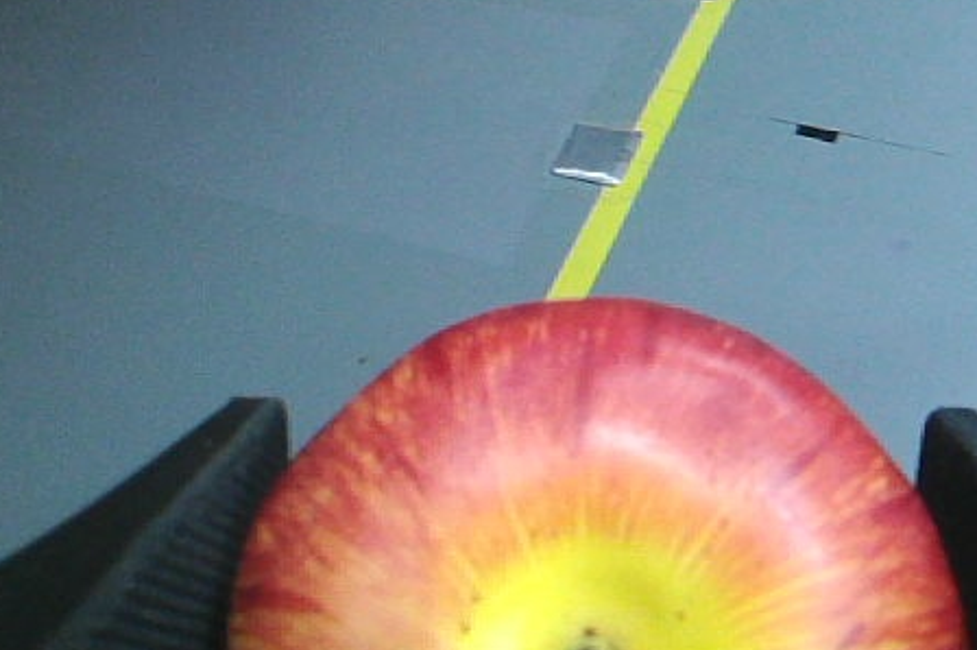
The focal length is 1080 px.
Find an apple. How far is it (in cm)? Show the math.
Pixel: (596, 535)
Edges: (251, 534), (936, 534)
Size in pixels = 936 − 251 = 685 px
Physical size ≈ 6.7 cm
Distance from the camera = focal length × physical size / size in pixels = 1080 × 6.7 / 685 = 10.6 cm
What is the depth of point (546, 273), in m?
1.55
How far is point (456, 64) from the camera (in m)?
1.89
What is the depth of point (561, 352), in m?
0.11
